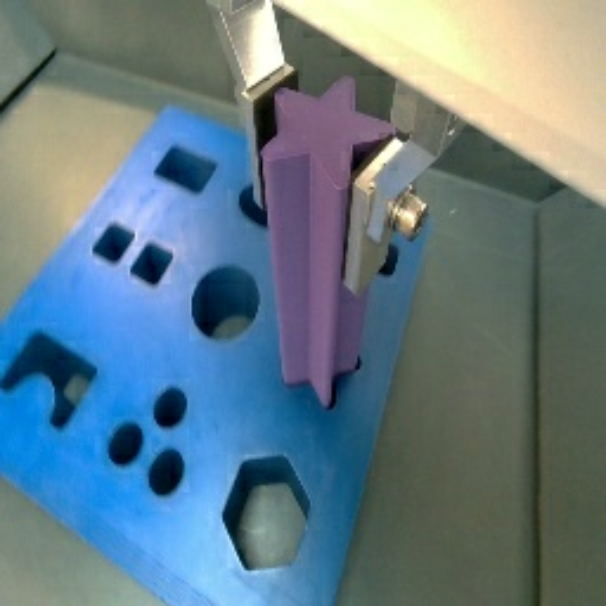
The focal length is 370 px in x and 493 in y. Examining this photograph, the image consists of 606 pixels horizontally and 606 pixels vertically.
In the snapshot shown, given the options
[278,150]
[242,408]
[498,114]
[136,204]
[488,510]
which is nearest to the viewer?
[498,114]

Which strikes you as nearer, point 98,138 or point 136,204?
point 136,204

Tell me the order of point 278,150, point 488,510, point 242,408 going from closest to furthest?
point 278,150
point 242,408
point 488,510

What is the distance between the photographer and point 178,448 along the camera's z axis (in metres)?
0.192

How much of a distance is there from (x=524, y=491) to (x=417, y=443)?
67 millimetres

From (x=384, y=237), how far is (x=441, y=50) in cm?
4.6

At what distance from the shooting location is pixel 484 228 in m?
0.318

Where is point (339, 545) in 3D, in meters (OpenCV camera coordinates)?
(0.020, 0.086, 0.173)

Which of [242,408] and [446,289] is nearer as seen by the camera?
[242,408]

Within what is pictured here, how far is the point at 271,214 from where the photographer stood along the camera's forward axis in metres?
0.133

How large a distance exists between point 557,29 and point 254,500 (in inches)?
8.54

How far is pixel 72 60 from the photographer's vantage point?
43.0cm

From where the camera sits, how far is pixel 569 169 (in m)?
0.067

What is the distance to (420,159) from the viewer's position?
0.337ft

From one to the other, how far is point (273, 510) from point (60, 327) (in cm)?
15.3

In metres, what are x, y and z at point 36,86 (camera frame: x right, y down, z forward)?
(-0.290, -0.182, 0.409)

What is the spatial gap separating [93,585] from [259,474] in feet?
0.350

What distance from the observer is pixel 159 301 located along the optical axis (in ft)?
0.751

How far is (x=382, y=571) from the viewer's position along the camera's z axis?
21.3 cm

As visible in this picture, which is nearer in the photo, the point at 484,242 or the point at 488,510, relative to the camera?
the point at 488,510

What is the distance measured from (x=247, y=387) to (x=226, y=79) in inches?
10.54

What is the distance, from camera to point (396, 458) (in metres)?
0.240

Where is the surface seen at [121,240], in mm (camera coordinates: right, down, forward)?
(-124, -33, 262)
